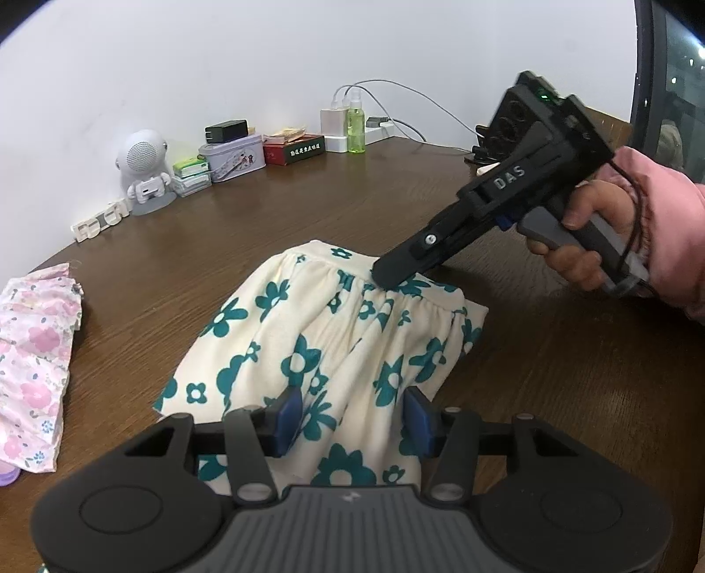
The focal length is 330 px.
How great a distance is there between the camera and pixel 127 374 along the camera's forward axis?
0.652 ft

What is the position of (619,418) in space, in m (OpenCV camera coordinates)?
(0.175, 0.066, 0.155)

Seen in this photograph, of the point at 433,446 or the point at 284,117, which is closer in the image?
the point at 433,446

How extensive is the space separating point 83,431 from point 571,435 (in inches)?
12.39

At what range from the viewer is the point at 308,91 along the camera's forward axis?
0.57m

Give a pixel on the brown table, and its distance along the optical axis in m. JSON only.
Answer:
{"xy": [551, 375], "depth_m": 0.187}

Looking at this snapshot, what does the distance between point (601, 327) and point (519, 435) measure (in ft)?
0.70

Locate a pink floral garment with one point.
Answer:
(35, 353)

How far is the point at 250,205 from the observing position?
1.317 feet

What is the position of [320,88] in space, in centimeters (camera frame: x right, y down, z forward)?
(-6.9, -49.8, 58.4)

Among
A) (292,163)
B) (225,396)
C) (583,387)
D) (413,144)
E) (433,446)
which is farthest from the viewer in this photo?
(413,144)

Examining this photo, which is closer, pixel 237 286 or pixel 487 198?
pixel 487 198

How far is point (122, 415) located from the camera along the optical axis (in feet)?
0.56

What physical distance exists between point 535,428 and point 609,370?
0.552ft

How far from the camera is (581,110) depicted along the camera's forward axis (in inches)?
5.17

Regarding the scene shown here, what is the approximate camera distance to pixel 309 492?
0.199 ft

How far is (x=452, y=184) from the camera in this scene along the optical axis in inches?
17.28

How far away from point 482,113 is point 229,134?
0.98 metres

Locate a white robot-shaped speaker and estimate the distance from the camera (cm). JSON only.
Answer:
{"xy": [143, 172], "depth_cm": 39.6}

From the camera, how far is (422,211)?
1.207 ft

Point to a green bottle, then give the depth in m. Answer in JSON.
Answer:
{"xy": [356, 126], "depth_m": 0.548}
